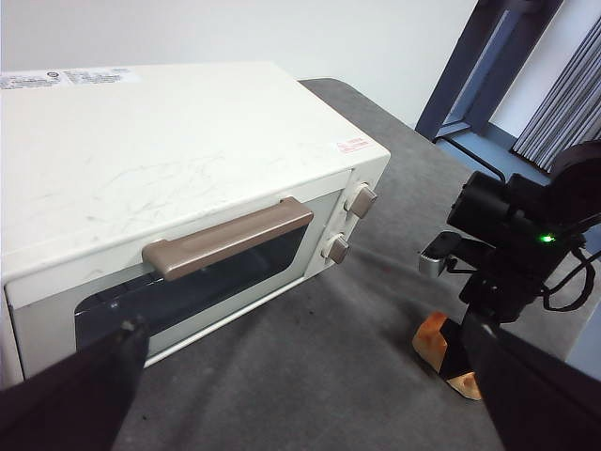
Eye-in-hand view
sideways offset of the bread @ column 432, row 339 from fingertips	146mm right
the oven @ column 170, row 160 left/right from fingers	105mm left
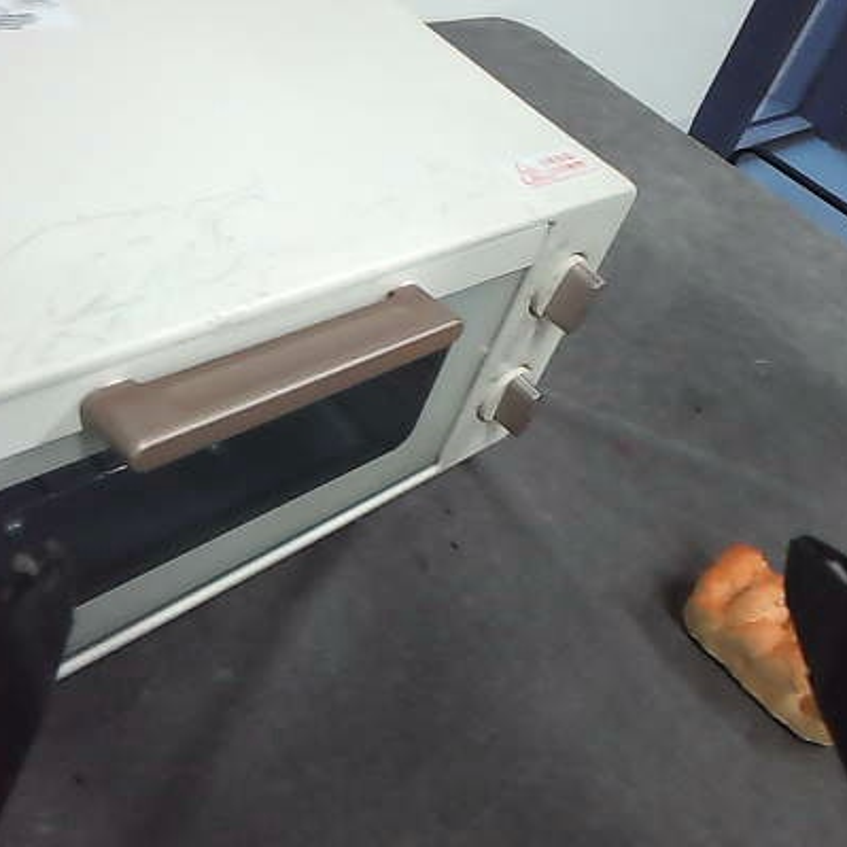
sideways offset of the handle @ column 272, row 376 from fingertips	51mm left
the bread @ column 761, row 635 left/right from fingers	165mm right
